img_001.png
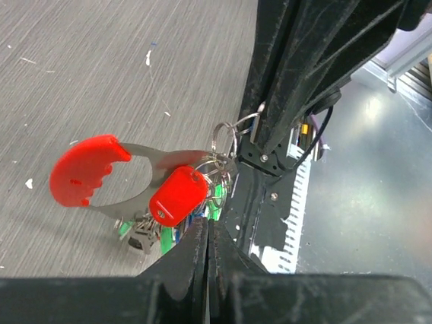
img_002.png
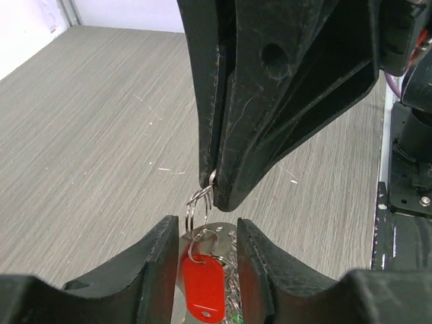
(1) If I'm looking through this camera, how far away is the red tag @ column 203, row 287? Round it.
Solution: roughly 17 centimetres
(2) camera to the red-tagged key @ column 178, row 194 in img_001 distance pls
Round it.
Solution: roughly 18 centimetres
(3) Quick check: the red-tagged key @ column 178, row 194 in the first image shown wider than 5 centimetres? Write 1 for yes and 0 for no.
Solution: 0
